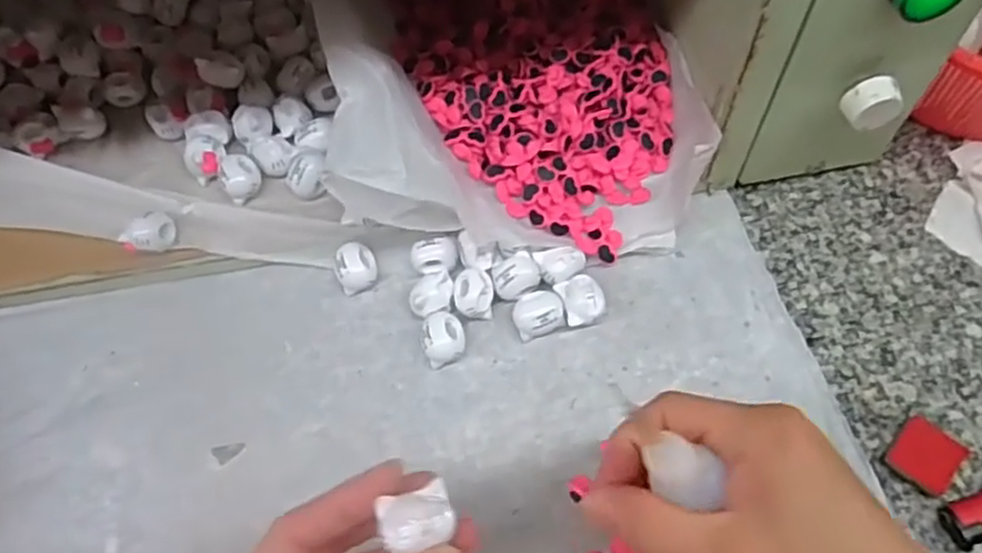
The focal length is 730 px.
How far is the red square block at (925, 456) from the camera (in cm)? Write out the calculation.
Edge pixels: (895, 434), (955, 475)
Actual size ~ 3.4 cm
Apparent size = sqrt((955 - 895)**2 + (475 - 434)**2) = 73 px
Depth = focal length * actual size / apparent size = 730 * 3.4 / 73 = 34.0 cm
